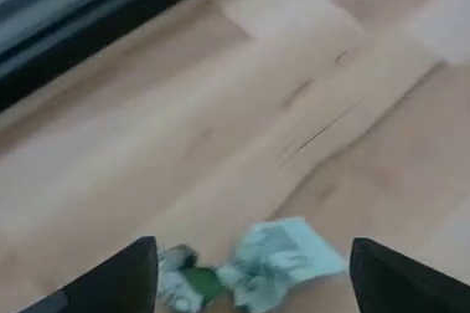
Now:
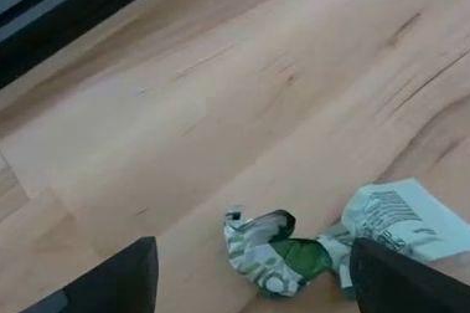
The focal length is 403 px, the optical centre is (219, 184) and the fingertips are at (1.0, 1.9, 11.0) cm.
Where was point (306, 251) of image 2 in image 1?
[205, 277]
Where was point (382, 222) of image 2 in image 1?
[267, 252]
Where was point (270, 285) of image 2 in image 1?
[178, 305]
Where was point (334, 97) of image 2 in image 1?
[239, 149]
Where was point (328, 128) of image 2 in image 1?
[232, 175]
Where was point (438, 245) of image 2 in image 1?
[307, 269]
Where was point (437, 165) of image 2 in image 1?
[317, 205]
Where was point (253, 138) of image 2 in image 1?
[172, 184]
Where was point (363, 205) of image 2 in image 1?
[254, 239]
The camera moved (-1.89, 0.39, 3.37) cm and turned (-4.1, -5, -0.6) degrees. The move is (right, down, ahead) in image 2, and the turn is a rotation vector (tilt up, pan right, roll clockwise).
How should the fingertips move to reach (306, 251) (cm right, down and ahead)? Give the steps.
Match in image 1: (205, 277)
Lens distortion: small
Without the rotation = (205, 277) rotated by (4.1, 5, 0.6) degrees = (239, 247)
Parallax in x = 239 - 306 = -67 px
Pixels from centre = 239 - 219 = 20 px
Depth = (focal length * move right - pixels from centre * move ahead) / parallax = (403 * (-1.89) - 20 * 3.37) / (-67) = (-761.67 - 67.4) / (-67) = -829.07 / (-67) = 12.4 cm
Right of the camera = (x - centre x) * depth / focal length = (306 - 219) * 12.4 / 403 = 2.7 cm
Down from the camera = (y - centre y) * depth / focal length = (251 - 184) * 12.4 / 403 = 2.1 cm
Offset = (right, down, depth) - fingertips = (2.7, 2.1, 12.4) - (1.0, 1.9, 11.0) = (1.7, 0.2, 1.4) cm
Between the fingers? maybe
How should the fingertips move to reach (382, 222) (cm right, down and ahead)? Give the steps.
Match in image 1: (267, 252)
Lens distortion: small
Without the rotation = (267, 252) rotated by (4.1, 5, 0.6) degrees = (302, 224)
Parallax in x = 302 - 382 = -80 px
Pixels from centre = 302 - 219 = 83 px
Depth = (focal length * move right - pixels from centre * move ahead) / parallax = (403 * (-1.89) - 83 * 3.37) / (-80) = (-761.67 - 279.71) / (-80) = -1041.38 / (-80) = 13.0 cm
Right of the camera = (x - centre x) * depth / focal length = (382 - 219) * 13.0 / 403 = 5.3 cm
Down from the camera = (y - centre y) * depth / focal length = (222 - 184) * 13.0 / 403 = 1.2 cm
Offset = (right, down, depth) - fingertips = (5.3, 1.2, 13.0) - (1.0, 1.9, 11.0) = (4.3, -0.7, 2.0) cm
Between the fingers? no
